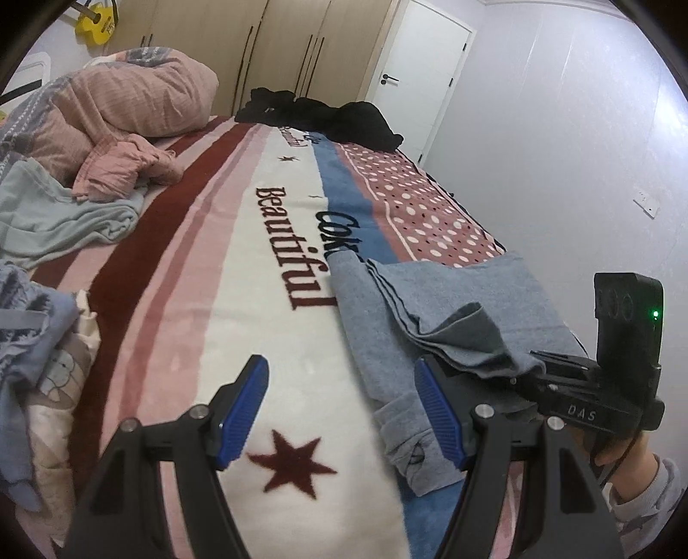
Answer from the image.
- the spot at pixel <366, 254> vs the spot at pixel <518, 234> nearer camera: spot at pixel <366, 254>
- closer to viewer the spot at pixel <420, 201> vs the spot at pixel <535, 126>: spot at pixel <420, 201>
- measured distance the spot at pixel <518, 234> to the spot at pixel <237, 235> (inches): 74
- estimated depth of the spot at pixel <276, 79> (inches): 53
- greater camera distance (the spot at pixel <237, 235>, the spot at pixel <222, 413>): spot at pixel <237, 235>
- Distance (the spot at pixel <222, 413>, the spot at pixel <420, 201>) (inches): 22
